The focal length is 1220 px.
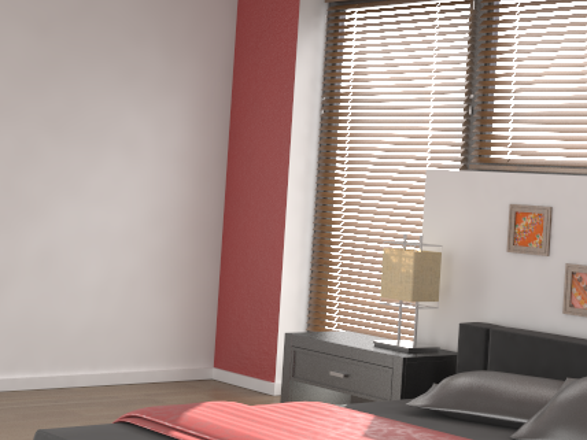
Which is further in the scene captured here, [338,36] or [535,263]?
[338,36]

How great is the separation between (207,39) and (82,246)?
1.35 m

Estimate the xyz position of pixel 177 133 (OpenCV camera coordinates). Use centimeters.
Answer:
(-62, -46, 645)

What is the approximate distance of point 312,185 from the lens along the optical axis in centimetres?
646

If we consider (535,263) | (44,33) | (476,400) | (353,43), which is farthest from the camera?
(353,43)

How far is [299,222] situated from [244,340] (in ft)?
2.32

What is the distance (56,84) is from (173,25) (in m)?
0.80

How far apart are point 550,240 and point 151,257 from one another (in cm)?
222

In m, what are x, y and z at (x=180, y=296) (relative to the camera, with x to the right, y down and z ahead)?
(-0.61, 0.41, 6.54)

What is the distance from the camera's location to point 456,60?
5801mm

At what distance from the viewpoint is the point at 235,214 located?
664cm

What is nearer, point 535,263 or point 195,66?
point 535,263

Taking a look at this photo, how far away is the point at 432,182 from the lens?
18.1 ft

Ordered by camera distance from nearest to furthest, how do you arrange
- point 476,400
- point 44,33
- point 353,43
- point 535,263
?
point 476,400
point 535,263
point 44,33
point 353,43

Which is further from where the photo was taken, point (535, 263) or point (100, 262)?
point (100, 262)

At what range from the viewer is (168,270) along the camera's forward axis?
21.2ft

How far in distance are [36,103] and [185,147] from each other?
96cm

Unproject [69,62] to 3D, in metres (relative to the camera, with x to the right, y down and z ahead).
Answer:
(-1.11, -0.78, 5.96)

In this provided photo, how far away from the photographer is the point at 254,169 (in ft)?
21.4

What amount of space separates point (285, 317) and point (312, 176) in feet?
2.47

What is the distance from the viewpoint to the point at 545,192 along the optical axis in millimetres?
5087

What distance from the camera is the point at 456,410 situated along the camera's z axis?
431cm

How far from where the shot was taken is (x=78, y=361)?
612 cm
